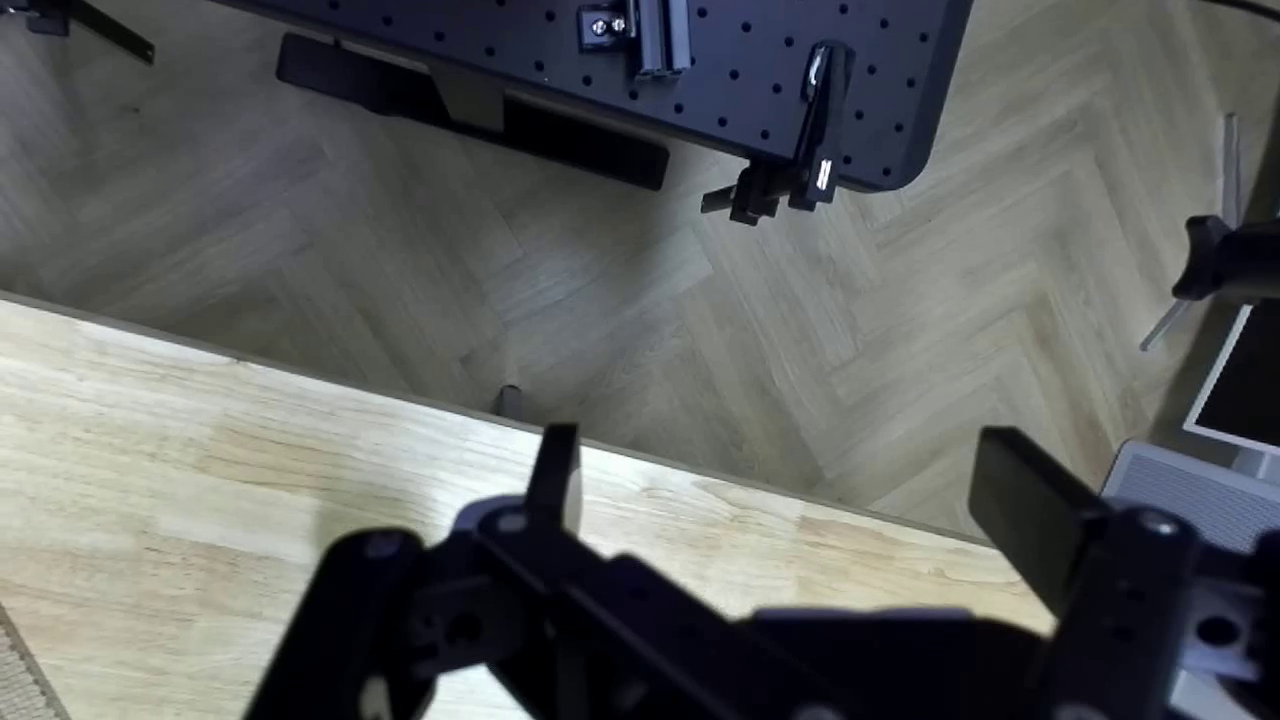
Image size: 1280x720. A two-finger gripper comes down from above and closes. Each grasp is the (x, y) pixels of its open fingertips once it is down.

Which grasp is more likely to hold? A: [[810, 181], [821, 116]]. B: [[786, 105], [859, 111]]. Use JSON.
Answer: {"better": "B", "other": "too_narrow"}

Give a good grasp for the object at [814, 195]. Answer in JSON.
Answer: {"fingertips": [[792, 125], [845, 131]]}

